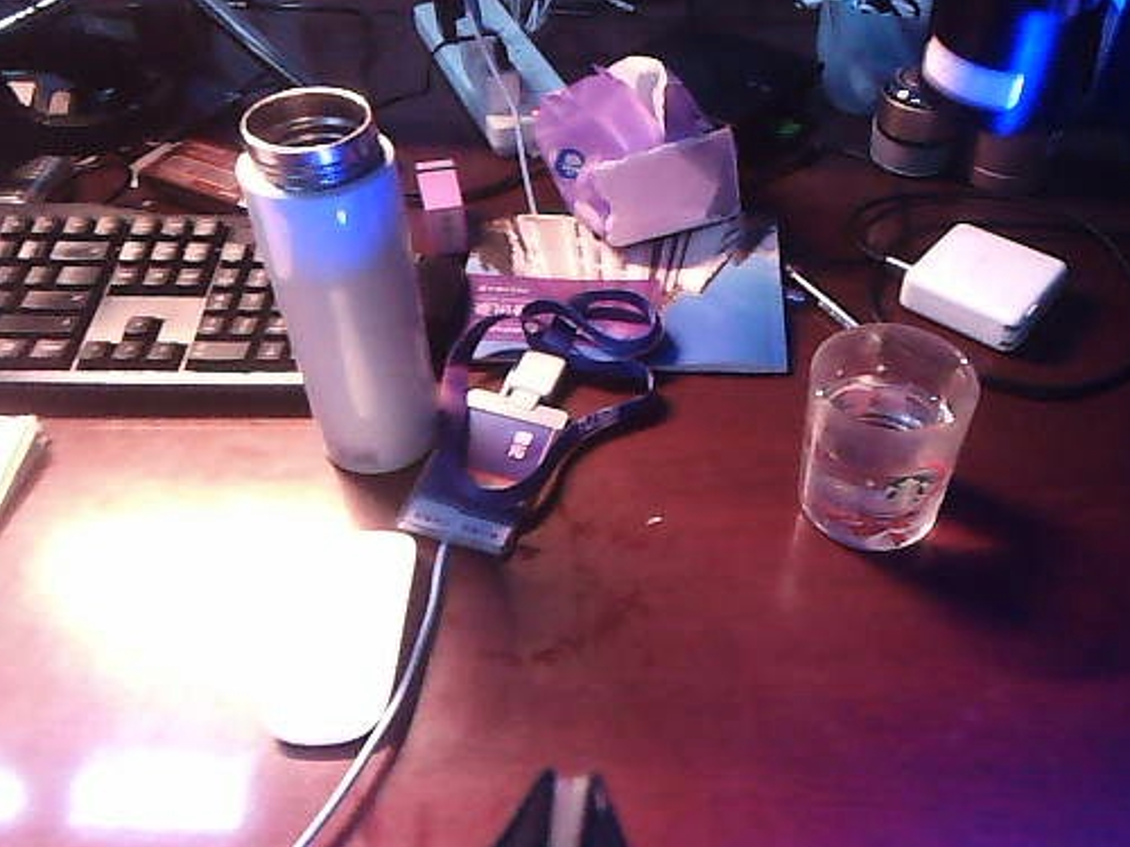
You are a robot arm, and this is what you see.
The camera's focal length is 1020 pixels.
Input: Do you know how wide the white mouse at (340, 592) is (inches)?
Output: My estimate is 2.6in.
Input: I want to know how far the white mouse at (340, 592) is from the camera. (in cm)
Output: Around 49.7cm.
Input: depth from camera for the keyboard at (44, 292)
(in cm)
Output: The depth is 61.3cm.
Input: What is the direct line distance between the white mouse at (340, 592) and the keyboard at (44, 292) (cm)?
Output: Estimated: 28.8cm.
